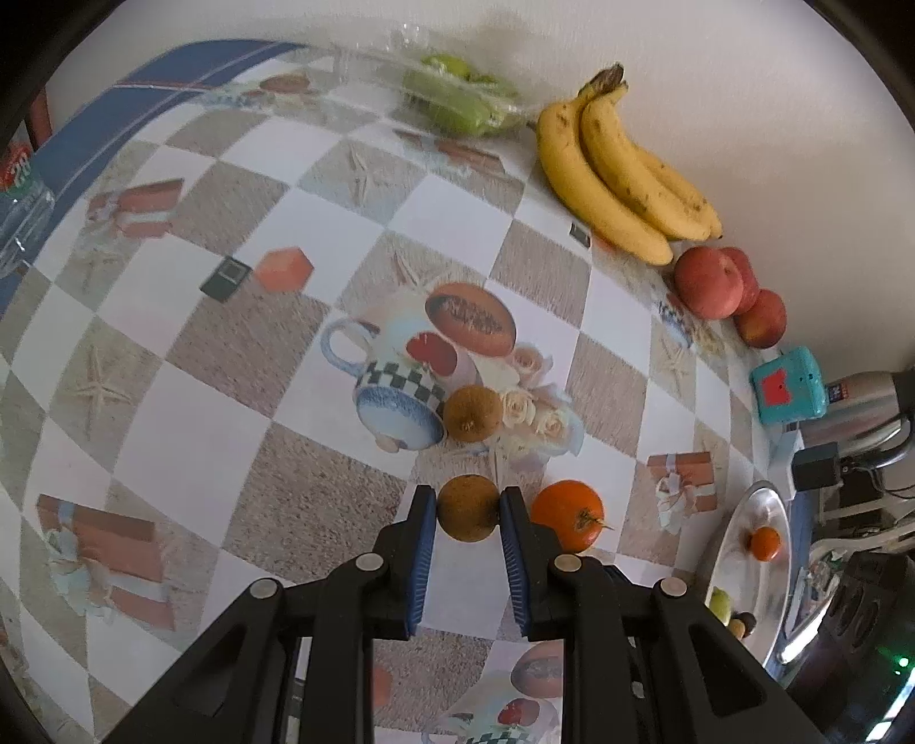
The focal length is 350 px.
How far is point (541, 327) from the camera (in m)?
0.200
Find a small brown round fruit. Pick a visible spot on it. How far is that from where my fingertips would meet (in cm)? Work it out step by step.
Where the fingertips would meet: at (462, 494), depth: about 13.1 cm
Small brown round fruit: at (468, 509), depth: about 11.7 cm
Forward = object depth - fingertip depth = 11.7 - 13.1 = -1.4 cm
Right of the fingertips: about 0.2 cm
Down from the fingertips: about 0.2 cm
Straight-line distance = sqrt(forward^2 + right^2 + down^2) = sqrt((-1.4)^2 + 0.2^2 + 0.2^2) = 1.4 cm
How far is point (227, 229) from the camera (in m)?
0.143
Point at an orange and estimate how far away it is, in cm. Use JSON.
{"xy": [567, 514], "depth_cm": 14.4}
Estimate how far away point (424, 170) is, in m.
0.198
